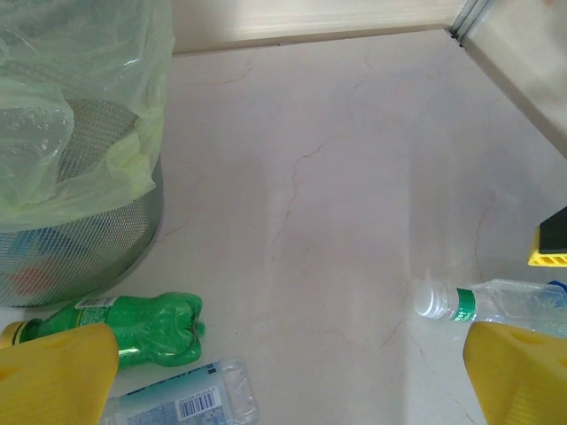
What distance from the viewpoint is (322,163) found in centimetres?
48.0

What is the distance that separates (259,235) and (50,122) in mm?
285

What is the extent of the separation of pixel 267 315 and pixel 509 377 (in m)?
0.302

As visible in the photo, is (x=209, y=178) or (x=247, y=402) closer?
(x=247, y=402)

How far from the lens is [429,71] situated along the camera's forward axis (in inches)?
25.30

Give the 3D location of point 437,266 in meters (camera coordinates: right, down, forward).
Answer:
(0.191, 0.067, 0.432)

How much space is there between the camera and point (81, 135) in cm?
15.8

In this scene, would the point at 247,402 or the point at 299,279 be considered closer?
the point at 247,402

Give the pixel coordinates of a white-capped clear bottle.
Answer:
(496, 305)

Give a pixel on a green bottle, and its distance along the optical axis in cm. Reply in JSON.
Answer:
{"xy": [142, 328], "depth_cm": 27.5}

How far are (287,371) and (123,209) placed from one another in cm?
21.5

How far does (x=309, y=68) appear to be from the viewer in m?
0.578

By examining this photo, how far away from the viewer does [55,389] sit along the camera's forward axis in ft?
0.234

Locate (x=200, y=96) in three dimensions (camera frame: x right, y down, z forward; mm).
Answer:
(-120, -166, 500)

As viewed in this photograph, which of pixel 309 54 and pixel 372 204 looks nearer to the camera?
pixel 372 204

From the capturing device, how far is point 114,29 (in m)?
0.138

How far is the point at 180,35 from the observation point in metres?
0.534

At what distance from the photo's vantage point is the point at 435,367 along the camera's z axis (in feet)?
1.207

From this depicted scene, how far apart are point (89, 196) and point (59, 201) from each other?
0.017 metres
